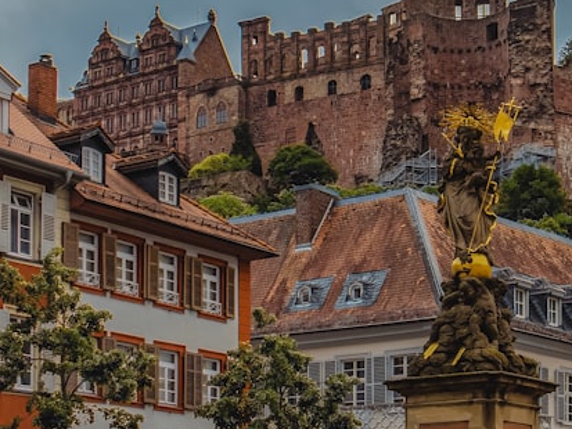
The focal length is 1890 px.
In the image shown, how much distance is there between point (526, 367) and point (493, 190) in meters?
2.25

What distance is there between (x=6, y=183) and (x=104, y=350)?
4.36 metres

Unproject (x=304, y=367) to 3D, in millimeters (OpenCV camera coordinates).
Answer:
(426, 3625, 44717)

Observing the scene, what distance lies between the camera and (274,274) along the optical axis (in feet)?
190

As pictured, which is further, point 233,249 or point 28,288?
point 233,249

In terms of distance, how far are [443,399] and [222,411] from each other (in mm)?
22278

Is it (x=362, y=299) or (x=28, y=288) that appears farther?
(x=362, y=299)

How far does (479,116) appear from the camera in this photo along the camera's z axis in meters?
21.8

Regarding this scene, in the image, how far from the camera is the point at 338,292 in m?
55.1

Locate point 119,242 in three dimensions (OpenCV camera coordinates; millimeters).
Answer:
(-3911, 672, 44780)

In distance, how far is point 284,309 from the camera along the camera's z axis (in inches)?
2213

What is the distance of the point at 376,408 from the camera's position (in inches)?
2027

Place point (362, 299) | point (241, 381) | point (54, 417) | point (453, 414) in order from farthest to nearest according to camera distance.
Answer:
point (362, 299) > point (241, 381) > point (54, 417) > point (453, 414)

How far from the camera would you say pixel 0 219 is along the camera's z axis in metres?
41.0

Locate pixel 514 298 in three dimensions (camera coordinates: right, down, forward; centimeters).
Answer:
(656, 241, 5401)

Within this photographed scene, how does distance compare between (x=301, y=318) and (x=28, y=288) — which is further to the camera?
(x=301, y=318)

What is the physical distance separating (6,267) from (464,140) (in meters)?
17.1

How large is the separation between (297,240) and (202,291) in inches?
463

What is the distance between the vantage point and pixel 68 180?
140 ft

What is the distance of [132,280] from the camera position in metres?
45.0

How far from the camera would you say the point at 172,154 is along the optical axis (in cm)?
4665

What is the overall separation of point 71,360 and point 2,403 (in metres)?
4.73

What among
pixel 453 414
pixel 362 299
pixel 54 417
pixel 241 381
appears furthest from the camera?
pixel 362 299
